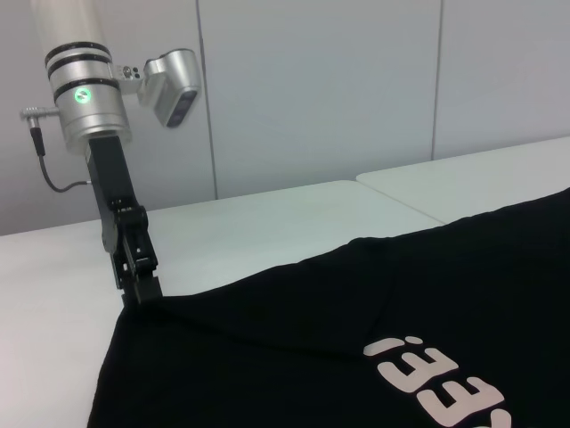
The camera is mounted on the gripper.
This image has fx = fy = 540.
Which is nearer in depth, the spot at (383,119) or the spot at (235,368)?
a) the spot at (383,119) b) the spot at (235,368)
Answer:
b
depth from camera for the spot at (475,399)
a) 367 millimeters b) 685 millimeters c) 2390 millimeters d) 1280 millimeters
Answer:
a
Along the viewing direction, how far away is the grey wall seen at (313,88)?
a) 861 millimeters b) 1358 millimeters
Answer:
a
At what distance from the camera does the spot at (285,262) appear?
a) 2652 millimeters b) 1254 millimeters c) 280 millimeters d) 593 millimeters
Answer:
d
